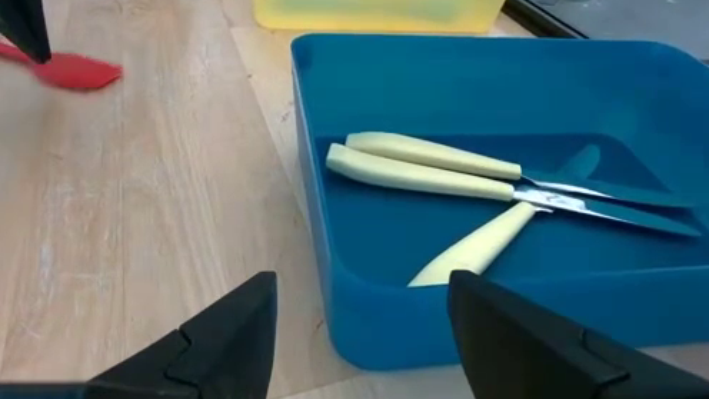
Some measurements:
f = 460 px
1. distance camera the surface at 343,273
about 0.146 m
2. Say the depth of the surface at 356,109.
about 0.303 m
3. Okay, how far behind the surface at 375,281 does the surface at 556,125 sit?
about 0.117 m
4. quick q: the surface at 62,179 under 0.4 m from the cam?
yes
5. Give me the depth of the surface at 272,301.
about 0.092 m
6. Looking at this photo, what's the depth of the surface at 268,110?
about 0.332 m
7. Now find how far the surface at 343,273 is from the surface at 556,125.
about 0.262 m
